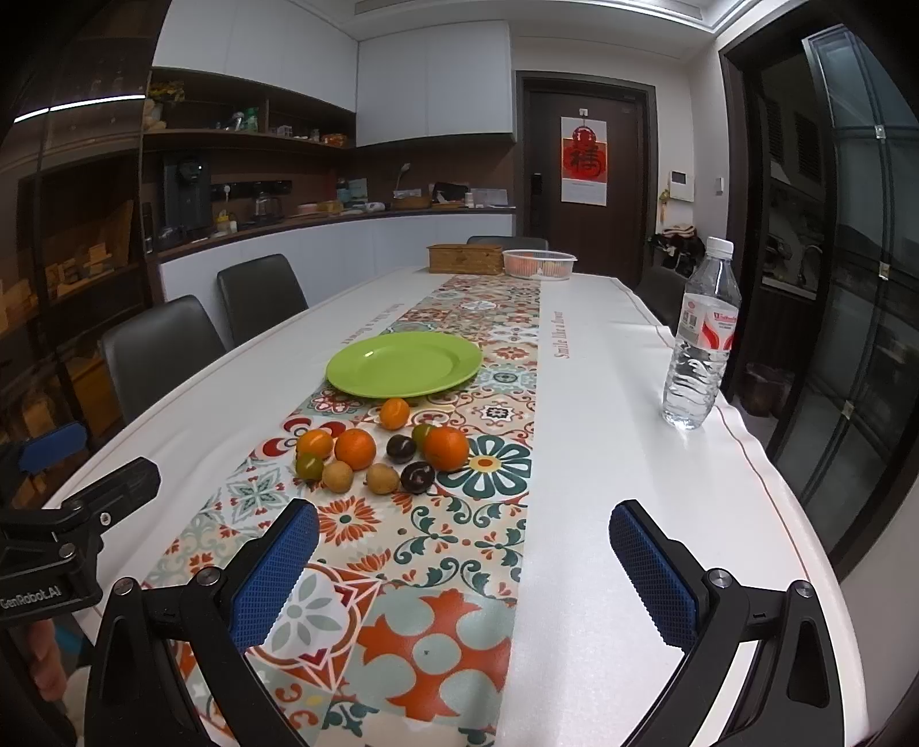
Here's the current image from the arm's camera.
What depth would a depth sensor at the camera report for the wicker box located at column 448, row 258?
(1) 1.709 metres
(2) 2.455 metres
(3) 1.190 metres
3
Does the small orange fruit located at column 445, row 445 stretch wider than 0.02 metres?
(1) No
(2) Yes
2
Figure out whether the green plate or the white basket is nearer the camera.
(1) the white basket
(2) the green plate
2
